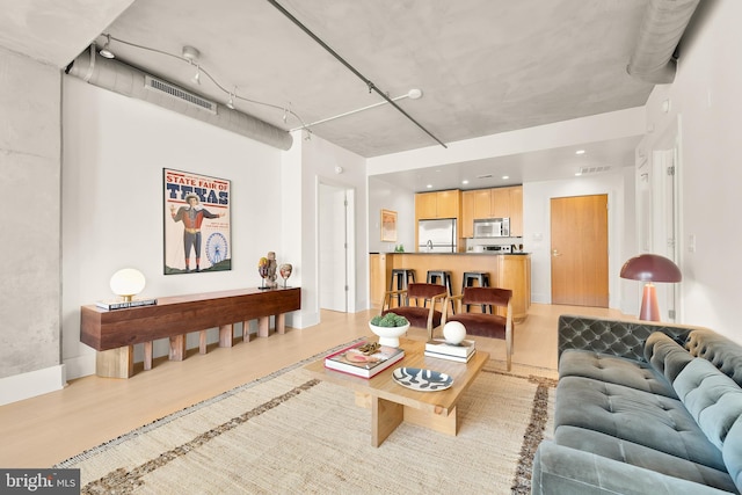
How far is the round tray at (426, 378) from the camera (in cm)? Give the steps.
Opposite edges: (391, 376), (452, 384)
True size: about 35.3 cm
Size in pixels = sqrt((452 - 391)^2 + (384 - 376)^2) = 62 px
Focal length: about 320 px
Distance from the camera = focal length * true size / size in pixels = 320 * 35.3 / 62 = 182.2 cm
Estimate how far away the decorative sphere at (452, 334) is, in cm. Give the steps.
Opposite edges: (442, 332), (466, 332)
True size: about 16.9 cm
Size in pixels = 466 - 442 = 24 px
Distance from the camera = focal length * true size / size in pixels = 320 * 16.9 / 24 = 225.3 cm
